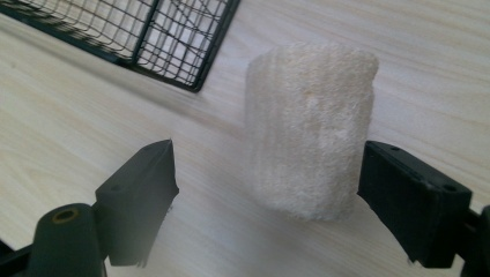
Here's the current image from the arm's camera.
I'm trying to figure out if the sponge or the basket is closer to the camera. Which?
sponge
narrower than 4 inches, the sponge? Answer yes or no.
Yes.
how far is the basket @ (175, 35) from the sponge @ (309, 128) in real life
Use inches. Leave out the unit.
5.3
